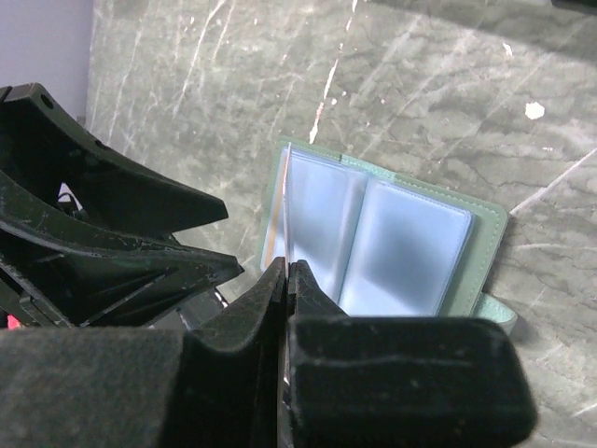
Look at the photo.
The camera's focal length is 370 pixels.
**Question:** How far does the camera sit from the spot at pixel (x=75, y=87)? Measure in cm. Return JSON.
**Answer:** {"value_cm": 59.5}

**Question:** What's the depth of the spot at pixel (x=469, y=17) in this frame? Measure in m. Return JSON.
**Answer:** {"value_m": 0.167}

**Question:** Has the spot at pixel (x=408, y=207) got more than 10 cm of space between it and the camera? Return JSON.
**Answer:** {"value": true}

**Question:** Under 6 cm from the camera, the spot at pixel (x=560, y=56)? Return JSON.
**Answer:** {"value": false}

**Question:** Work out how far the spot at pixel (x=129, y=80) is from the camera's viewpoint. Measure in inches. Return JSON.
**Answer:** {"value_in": 18.1}

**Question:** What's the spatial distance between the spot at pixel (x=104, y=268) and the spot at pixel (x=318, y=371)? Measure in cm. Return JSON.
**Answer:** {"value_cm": 17.2}

